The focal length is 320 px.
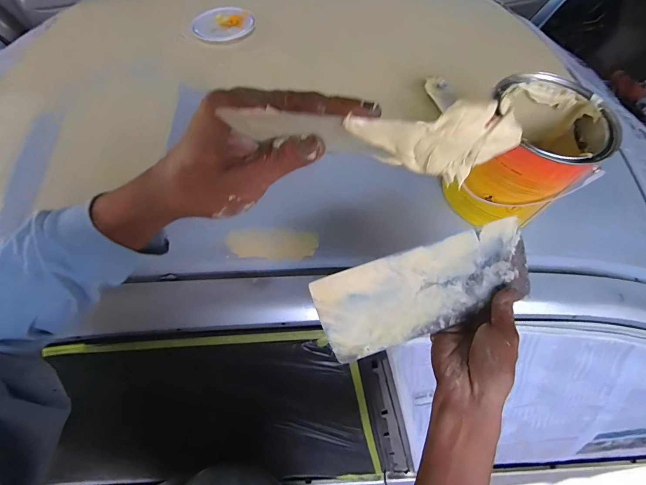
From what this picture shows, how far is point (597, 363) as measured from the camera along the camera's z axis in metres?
0.53

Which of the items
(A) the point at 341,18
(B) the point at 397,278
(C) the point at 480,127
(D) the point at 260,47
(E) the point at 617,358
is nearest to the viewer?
(C) the point at 480,127

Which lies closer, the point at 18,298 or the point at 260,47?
the point at 18,298

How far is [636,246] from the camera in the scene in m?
0.55

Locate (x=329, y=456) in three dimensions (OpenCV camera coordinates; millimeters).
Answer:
(13, 482, 726)

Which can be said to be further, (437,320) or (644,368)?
(644,368)

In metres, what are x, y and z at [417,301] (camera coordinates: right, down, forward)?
(0.097, 0.061, 0.333)

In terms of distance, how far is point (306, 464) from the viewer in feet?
2.37

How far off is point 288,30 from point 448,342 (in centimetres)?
86.1

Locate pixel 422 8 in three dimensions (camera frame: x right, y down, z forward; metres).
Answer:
(0.288, -0.680, 0.936)

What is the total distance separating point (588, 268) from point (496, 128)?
0.52 m

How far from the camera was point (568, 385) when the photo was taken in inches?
21.79

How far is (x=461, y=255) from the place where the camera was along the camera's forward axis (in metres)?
0.34

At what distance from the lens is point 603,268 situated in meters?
0.53

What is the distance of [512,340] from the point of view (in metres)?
0.30

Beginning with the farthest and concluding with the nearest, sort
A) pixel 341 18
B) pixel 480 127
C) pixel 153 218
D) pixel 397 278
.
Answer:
1. pixel 341 18
2. pixel 397 278
3. pixel 153 218
4. pixel 480 127

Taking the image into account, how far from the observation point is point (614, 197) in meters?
0.58

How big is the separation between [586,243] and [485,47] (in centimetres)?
72.1

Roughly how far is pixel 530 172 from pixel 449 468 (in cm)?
35.2

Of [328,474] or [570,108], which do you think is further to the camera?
[328,474]

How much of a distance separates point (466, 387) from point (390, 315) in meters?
0.09

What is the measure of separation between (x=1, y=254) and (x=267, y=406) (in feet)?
2.07

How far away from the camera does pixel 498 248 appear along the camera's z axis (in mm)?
345
